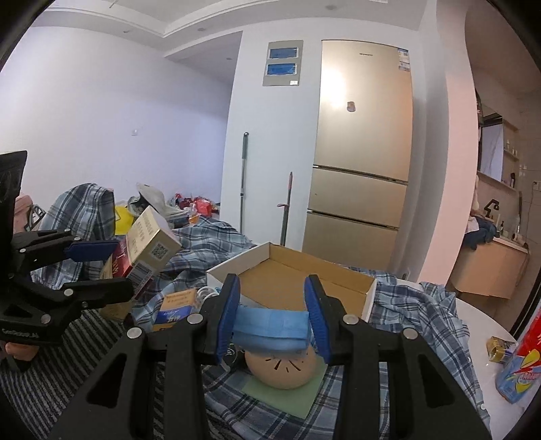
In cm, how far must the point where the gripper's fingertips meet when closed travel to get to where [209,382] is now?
14.8

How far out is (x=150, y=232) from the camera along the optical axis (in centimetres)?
12.8

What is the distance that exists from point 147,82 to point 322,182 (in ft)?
8.455

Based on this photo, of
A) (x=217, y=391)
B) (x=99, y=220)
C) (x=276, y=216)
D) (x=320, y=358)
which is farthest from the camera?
(x=276, y=216)

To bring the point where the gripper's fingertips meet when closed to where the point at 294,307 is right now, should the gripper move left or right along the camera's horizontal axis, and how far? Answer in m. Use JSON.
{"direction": "right", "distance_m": 0.038}

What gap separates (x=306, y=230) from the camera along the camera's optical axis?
115.5 centimetres

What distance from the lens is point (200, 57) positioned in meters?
2.045

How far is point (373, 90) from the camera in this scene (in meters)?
0.818

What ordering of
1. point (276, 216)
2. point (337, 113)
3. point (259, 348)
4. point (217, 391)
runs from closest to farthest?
point (259, 348), point (217, 391), point (337, 113), point (276, 216)

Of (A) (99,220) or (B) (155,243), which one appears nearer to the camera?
(B) (155,243)

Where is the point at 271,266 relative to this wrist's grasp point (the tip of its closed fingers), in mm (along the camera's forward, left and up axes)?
(296, -2, -47)

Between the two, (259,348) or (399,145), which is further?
(399,145)

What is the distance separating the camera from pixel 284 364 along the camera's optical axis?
0.178m

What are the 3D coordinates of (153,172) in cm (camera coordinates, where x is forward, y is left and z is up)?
(246.2, 159.2, 73.2)

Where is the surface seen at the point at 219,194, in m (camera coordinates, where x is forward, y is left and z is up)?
(3.799, 0.939, 0.591)

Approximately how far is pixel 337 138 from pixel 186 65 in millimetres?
2831

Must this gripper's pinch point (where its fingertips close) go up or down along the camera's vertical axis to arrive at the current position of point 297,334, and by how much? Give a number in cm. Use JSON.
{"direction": "down", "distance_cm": 2.2}

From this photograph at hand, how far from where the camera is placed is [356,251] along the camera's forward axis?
41.87 inches

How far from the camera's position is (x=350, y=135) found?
937 mm

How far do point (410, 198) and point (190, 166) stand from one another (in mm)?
2981

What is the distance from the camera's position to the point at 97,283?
9.6 cm

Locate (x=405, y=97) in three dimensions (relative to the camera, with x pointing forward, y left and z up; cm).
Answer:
(75.8, -71.1, 66.9)

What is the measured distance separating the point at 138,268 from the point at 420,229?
152.3cm

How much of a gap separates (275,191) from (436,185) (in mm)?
1239

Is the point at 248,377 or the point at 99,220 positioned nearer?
the point at 248,377

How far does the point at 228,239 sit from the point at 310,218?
689 mm

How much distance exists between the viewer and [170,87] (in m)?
2.203
